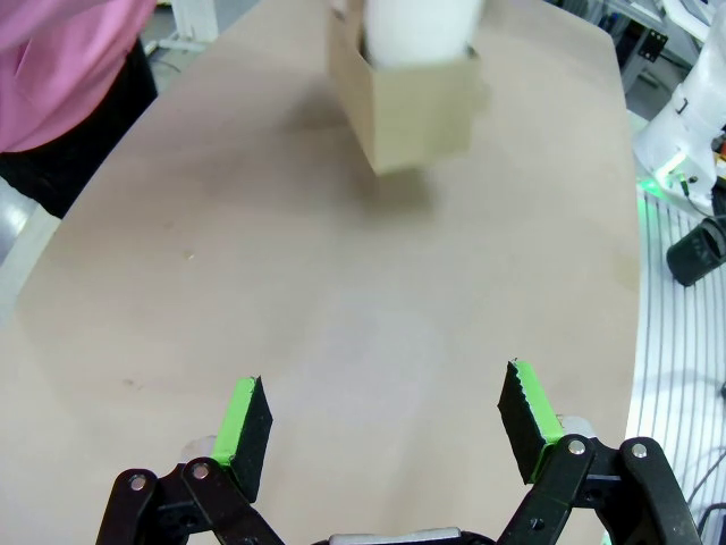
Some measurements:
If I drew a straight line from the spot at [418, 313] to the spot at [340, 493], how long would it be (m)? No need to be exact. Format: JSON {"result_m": 0.16}
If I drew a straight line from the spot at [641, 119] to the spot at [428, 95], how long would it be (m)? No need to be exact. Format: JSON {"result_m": 0.78}
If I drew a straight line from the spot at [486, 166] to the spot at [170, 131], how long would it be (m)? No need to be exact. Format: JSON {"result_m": 0.36}
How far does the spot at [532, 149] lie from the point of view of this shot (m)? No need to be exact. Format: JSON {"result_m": 0.45}
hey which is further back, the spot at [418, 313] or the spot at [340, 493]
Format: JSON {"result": "spot at [418, 313]"}
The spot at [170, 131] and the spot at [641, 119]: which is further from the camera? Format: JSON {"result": "spot at [641, 119]"}
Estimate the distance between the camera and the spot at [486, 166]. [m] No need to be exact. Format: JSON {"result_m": 0.43}
